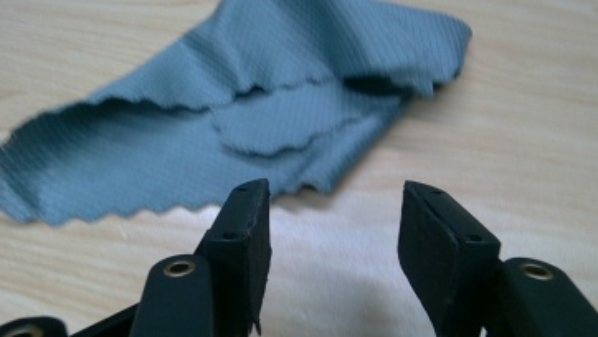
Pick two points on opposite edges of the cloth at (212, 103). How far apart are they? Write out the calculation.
Physical size ~ 18.1 cm
Edges: (17, 127), (457, 74)
Size in pixels = sqrt((457 - 17)**2 + (127 - 74)**2) = 443 px
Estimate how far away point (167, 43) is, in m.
0.20
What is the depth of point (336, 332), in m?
0.12
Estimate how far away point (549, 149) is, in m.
0.16
